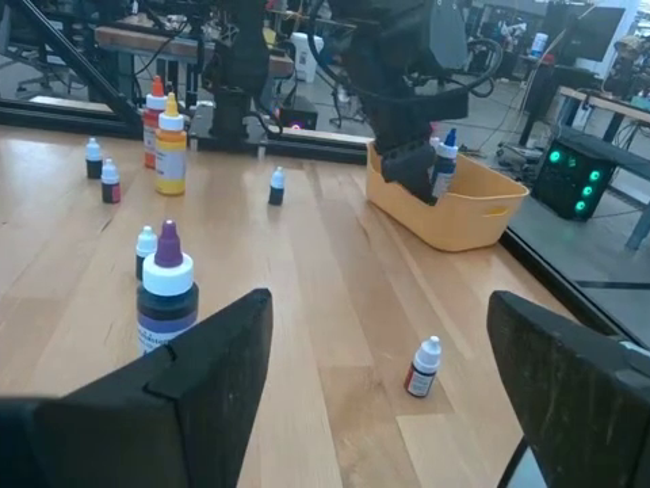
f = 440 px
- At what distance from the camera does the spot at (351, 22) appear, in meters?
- It's 0.432 meters away.
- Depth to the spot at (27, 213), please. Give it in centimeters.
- Roughly 44.1 centimeters from the viewpoint.
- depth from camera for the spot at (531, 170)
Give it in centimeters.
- It's about 348.4 centimeters away.
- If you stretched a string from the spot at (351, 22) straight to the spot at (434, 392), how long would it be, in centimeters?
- About 35.1 centimeters.
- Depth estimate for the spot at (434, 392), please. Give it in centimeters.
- 31.8 centimeters.
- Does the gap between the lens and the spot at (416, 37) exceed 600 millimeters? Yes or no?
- No
